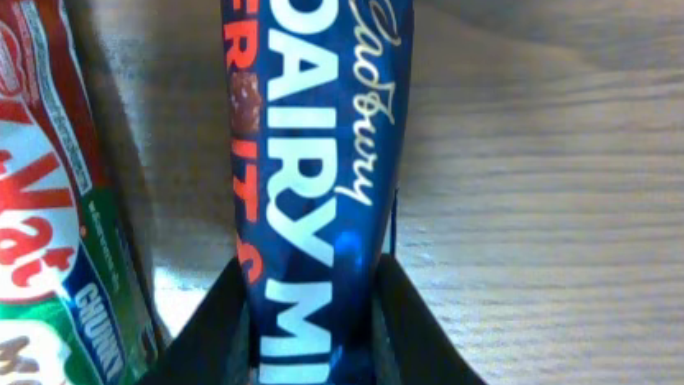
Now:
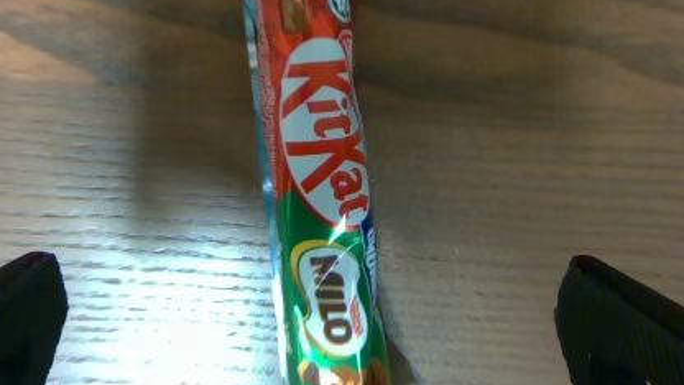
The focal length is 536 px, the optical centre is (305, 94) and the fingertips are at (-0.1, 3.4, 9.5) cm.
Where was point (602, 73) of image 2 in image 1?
[444, 35]
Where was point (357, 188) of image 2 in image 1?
[42, 242]
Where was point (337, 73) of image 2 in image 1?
out of view
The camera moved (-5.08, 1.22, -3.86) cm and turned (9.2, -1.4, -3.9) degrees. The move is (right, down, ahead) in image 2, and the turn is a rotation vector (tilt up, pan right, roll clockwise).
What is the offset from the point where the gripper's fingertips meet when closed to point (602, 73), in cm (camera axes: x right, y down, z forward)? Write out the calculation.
In image 1: (444, 35)
Lens distortion: small
With the camera's turn undone = (444, 35) rotated by (-9.2, 1.4, 3.9) degrees = (458, 131)
Shift in x = 458 - 602 = -144 px
Pixels from centre = 458 - 305 = 153 px
Depth = (focal length * move right - pixels from centre * move ahead) / shift = (536 * (-5.08) - 153 * (-3.86)) / (-144) = (-2722.88 - (-590.58)) / (-144) = -2132.3 / (-144) = 14.8 cm
Right of the camera = (x - centre x) * depth / focal length = (602 - 305) * 14.8 / 536 = 8.2 cm
Down from the camera = (y - centre y) * depth / focal length = (73 - 94) * 14.8 / 536 = -0.6 cm
Offset = (right, down, depth) - fingertips = (8.2, -0.6, 14.8) - (-0.1, 3.4, 9.5) = (8.3, -4.0, 5.3) cm
Would the fingertips close on that exact spot? no
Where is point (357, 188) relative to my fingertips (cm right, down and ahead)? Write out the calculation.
In image 1: (42, 242)
Lens distortion: small
With the camera's turn undone = (42, 242) rotated by (-9.2, 1.4, 3.9) degrees = (31, 318)
Shift in x = 31 - 357 = -326 px
Pixels from centre = 31 - 305 = -274 px
Depth = (focal length * move right - pixels from centre * move ahead) / shift = (536 * (-5.08) - (-274) * (-3.86)) / (-326) = (-2722.88 - 1057.64) / (-326) = -3780.52 / (-326) = 11.6 cm
Right of the camera = (x - centre x) * depth / focal length = (357 - 305) * 11.6 / 536 = 1.1 cm
Down from the camera = (y - centre y) * depth / focal length = (188 - 94) * 11.6 / 536 = 2.0 cm
Offset = (right, down, depth) - fingertips = (1.1, 2.0, 11.6) - (-0.1, 3.4, 9.5) = (1.2, -1.4, 2.1) cm
Would the fingertips close on that exact spot? no
